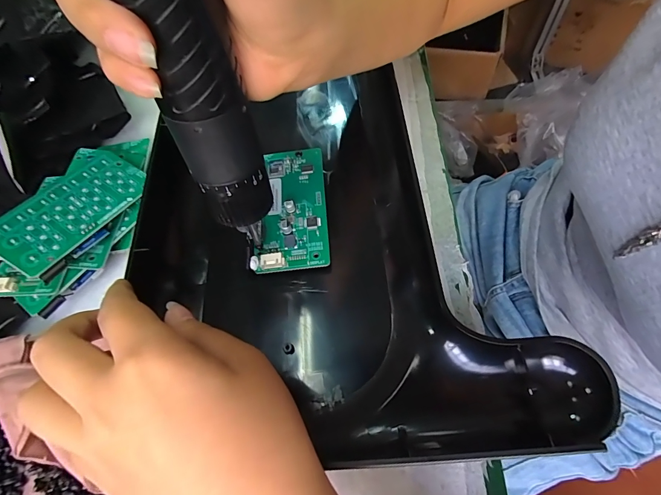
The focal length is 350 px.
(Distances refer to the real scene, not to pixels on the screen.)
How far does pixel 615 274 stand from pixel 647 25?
13.6 cm

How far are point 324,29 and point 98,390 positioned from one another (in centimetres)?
15.3

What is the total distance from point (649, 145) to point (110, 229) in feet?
1.034

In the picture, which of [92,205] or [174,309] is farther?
[92,205]

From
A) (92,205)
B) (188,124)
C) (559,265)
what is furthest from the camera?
(559,265)

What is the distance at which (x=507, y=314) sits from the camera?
1.247 ft

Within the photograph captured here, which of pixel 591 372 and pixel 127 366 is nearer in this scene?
pixel 127 366

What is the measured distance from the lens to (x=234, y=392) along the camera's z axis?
0.120 meters

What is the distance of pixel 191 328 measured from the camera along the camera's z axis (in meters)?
0.155

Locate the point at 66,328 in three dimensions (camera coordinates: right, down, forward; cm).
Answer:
(-10.5, 3.2, 14.0)

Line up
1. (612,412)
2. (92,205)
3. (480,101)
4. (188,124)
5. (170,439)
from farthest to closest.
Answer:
(480,101) > (92,205) > (612,412) > (188,124) > (170,439)

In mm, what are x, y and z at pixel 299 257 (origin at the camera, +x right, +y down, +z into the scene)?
(-19, 6, 217)

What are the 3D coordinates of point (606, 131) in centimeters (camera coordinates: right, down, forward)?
(16.0, -6.7, 20.4)

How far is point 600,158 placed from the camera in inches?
8.28

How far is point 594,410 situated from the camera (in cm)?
15.6

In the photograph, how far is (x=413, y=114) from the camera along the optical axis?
0.924 feet

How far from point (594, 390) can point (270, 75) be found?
0.196 metres

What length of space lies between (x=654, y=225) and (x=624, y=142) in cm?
4.8

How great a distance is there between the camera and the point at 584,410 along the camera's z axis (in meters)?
0.157

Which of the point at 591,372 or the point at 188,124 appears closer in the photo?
the point at 188,124

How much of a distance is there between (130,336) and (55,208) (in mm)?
150

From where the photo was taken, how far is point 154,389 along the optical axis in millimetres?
115

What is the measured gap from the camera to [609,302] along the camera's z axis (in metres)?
0.267
